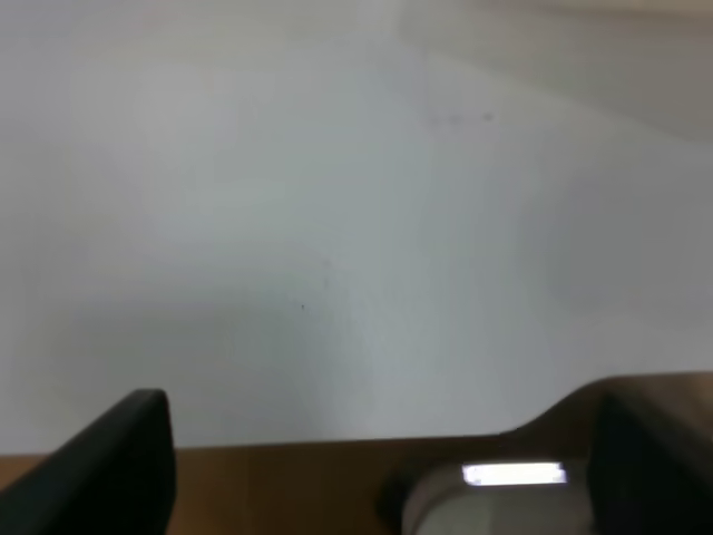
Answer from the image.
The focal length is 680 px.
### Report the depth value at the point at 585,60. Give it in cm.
31.9

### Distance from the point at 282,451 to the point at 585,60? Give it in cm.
22.9

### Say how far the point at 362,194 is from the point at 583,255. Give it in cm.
10.5

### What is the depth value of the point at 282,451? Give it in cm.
31.1

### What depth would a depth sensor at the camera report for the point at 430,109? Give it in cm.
31.9

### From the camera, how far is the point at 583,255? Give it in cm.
31.2

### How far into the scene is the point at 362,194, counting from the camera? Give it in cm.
31.7

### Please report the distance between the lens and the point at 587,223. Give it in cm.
31.2

